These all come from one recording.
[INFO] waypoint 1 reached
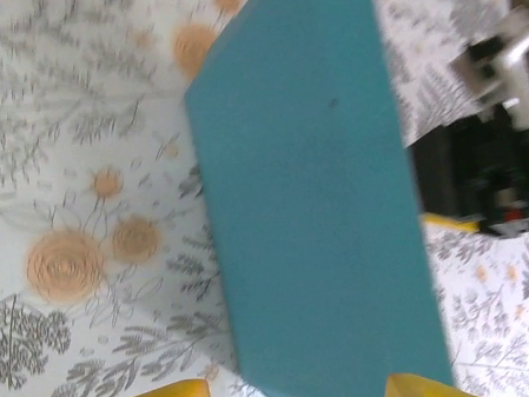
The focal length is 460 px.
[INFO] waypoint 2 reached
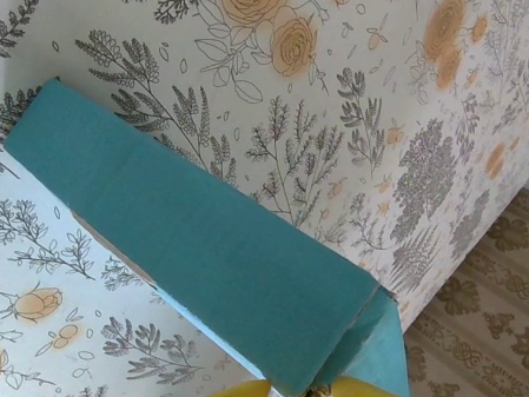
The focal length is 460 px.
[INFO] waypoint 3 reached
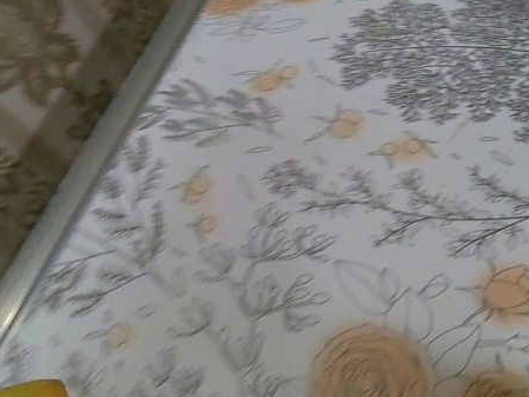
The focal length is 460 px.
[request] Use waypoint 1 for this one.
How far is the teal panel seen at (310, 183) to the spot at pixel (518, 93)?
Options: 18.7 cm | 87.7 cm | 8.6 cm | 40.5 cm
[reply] 18.7 cm
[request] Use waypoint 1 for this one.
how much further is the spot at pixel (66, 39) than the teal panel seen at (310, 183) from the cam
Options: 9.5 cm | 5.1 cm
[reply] 9.5 cm
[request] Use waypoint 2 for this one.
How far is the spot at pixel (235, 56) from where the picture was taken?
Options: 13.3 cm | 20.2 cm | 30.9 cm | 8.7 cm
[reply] 20.2 cm
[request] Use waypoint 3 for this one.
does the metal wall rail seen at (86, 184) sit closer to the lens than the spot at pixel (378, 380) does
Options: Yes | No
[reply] No
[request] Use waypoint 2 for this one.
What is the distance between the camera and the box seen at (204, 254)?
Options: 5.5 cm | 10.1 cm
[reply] 10.1 cm
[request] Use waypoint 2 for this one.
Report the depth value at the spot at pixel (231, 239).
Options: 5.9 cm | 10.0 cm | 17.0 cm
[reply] 10.0 cm
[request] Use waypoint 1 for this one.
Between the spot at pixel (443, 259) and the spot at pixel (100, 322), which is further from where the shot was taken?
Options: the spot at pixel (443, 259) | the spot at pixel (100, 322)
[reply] the spot at pixel (443, 259)
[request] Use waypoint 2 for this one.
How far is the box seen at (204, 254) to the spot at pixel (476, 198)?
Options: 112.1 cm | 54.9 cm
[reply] 54.9 cm
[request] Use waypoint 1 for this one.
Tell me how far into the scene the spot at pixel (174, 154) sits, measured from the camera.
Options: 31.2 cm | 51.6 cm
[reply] 31.2 cm
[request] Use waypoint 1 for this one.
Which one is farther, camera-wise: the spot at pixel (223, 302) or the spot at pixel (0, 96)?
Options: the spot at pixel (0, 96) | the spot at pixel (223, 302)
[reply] the spot at pixel (223, 302)
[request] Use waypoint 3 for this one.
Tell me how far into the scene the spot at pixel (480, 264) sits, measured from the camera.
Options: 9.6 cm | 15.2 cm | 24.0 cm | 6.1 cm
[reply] 15.2 cm
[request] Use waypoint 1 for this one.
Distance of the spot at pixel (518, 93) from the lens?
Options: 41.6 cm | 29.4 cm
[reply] 29.4 cm
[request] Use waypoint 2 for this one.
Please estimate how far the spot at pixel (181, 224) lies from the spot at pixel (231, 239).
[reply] 1.4 cm
